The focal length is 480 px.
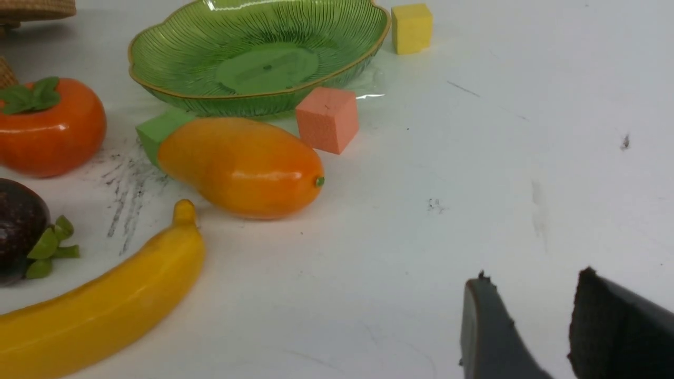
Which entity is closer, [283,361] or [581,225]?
[283,361]

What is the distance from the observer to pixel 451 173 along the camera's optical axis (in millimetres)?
344

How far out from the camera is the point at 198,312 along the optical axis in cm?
27.5

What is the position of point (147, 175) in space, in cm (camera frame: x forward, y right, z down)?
(37.6, -15.6, -1.8)

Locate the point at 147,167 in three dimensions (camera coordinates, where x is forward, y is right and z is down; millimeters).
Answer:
(384, -160, -25)

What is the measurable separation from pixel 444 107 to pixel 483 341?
343 millimetres

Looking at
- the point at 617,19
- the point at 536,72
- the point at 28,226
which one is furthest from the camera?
the point at 617,19

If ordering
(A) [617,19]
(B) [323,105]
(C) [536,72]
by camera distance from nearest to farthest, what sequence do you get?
1. (B) [323,105]
2. (C) [536,72]
3. (A) [617,19]

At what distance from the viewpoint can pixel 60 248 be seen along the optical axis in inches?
12.05

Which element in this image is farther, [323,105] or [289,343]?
[323,105]

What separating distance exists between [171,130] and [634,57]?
1.330 feet

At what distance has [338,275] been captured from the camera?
0.936 feet

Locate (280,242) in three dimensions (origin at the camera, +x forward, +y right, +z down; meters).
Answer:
(0.309, -0.043, 0.029)

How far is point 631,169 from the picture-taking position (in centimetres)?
32.8

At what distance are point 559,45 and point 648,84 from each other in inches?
3.76

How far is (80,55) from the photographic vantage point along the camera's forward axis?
1.844 ft

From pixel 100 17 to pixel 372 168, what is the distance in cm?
50.9

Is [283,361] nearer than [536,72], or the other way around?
[283,361]

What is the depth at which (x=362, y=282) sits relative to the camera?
280mm

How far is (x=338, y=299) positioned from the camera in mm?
273

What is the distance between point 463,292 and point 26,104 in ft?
1.12

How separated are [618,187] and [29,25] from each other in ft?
2.42

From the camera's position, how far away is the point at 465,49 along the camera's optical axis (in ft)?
1.57
